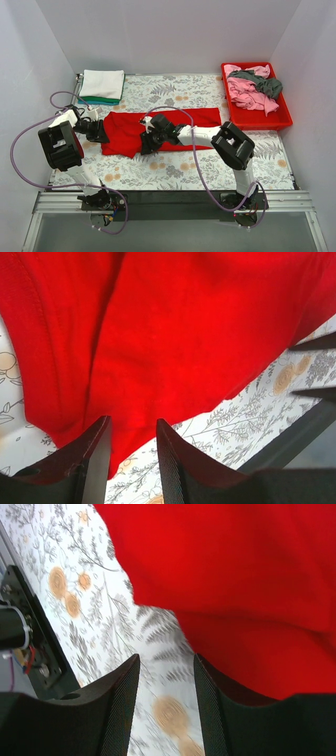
> Is the red shirt at pixel 194,327 leftward or rightward of the gripper?
right
> If I'm looking through this camera, how far away is the red shirt at pixel 194,327? In mm, please. A rough figure will do.
175 millimetres
